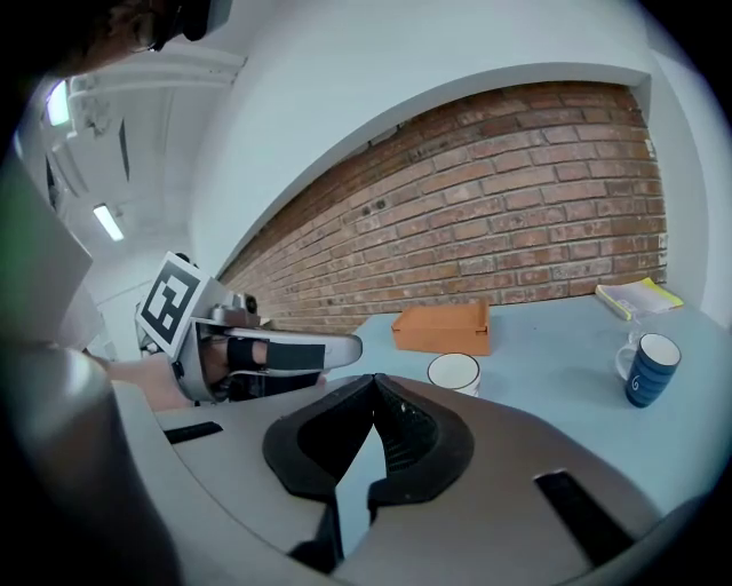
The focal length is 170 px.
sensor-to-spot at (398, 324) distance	464 mm
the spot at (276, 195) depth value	685 mm
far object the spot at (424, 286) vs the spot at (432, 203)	the spot at (424, 286)
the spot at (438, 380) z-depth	225 mm
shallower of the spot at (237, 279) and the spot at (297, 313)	the spot at (297, 313)
